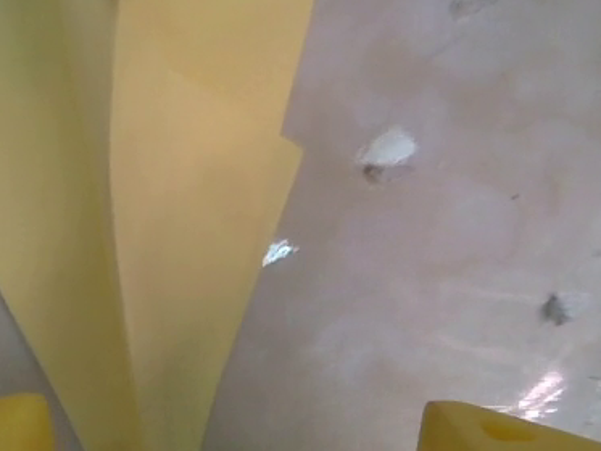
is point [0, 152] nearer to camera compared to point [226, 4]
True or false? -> True.
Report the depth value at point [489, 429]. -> Around 3.3 in.
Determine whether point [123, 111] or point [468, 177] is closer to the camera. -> Point [123, 111].
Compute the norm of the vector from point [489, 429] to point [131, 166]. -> Around 3.5 in.
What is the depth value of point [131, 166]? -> Around 5.3 in.
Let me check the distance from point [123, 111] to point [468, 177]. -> Around 3.3 in.
